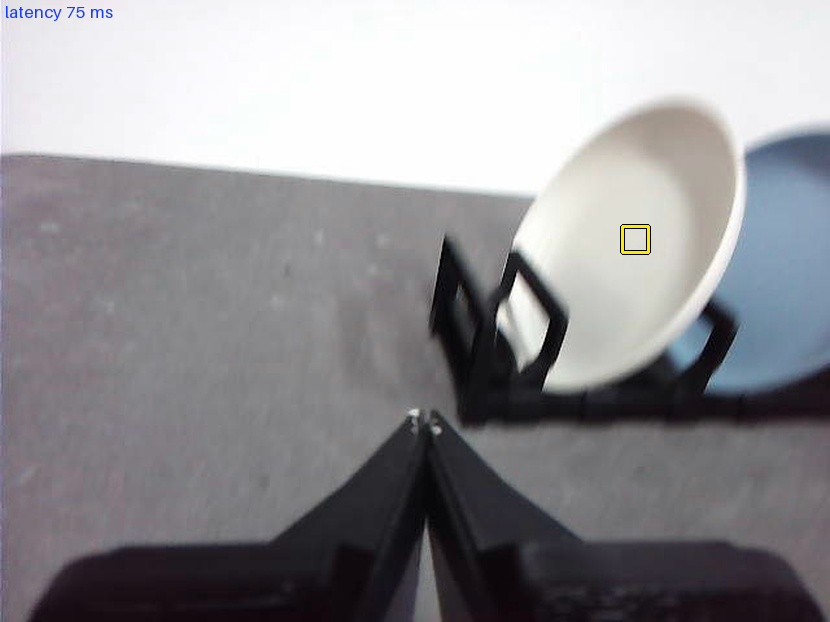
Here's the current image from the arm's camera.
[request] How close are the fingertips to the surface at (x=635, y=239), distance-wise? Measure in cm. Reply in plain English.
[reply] The distance separating the surface at (x=635, y=239) from the fingertips is 32.0 cm.
